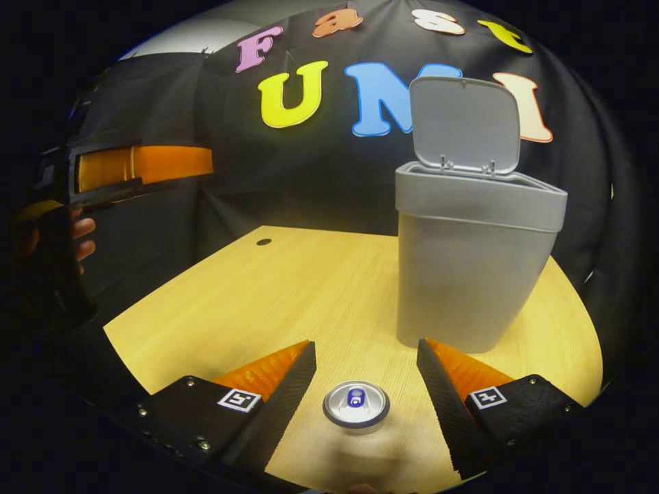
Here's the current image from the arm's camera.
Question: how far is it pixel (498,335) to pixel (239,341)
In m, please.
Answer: 0.43 meters

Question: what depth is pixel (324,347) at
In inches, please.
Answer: 12 inches

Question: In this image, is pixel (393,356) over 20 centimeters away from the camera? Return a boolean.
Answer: true

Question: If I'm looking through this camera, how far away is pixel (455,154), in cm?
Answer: 28 centimeters

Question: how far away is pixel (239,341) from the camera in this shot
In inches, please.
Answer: 13 inches

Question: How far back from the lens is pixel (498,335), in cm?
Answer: 22 centimeters

